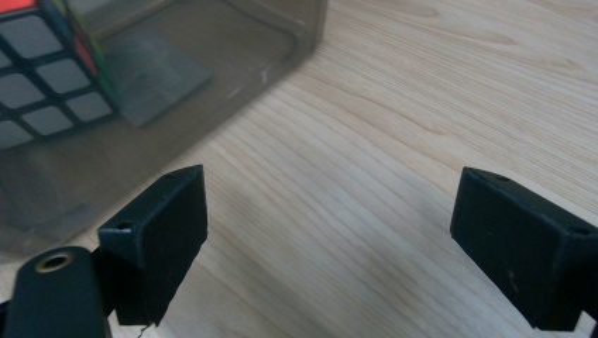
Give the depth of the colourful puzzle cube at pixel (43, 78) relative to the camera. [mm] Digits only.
126
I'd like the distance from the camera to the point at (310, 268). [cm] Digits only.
12
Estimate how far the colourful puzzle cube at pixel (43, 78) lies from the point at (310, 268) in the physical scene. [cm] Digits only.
13
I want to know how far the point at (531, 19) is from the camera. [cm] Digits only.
20
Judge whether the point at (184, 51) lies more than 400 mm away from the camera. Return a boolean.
false
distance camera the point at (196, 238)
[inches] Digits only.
3
